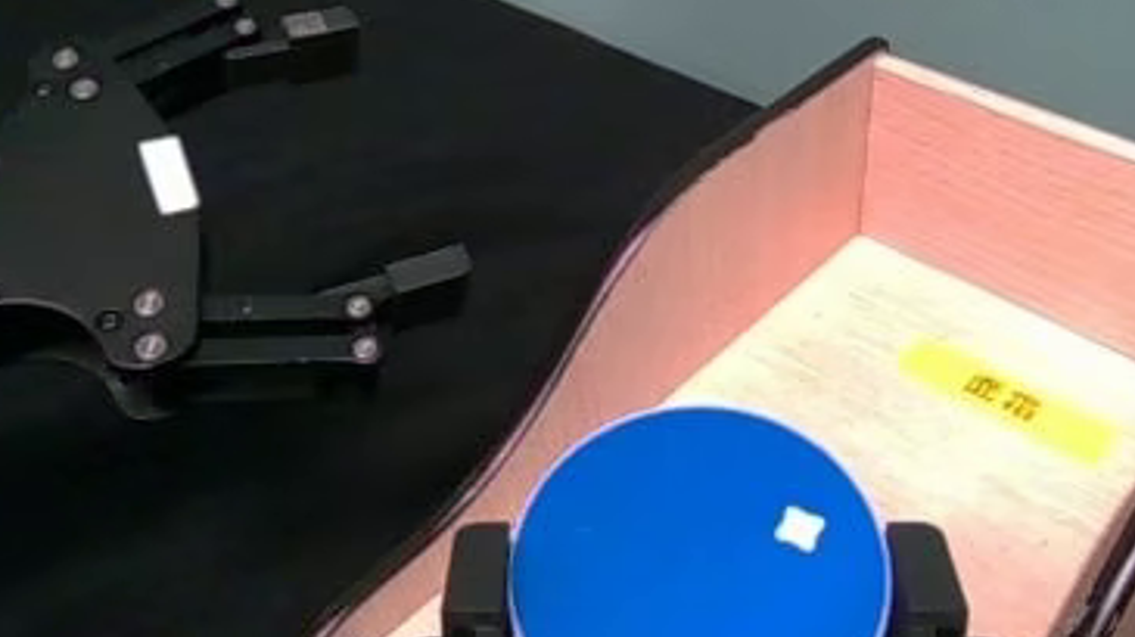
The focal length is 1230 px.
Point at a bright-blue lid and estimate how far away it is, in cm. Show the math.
Pixel: (763, 635)
Endpoints: (511, 581), (887, 581)
Size in the image = 887 - 511 = 376 px
Physical size: about 4.6 cm
Depth = focal length * physical size / size in the image = 1230 * 4.6 / 376 = 15.0 cm
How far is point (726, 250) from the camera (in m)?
0.28
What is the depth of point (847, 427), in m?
0.27
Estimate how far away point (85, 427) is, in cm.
39.2
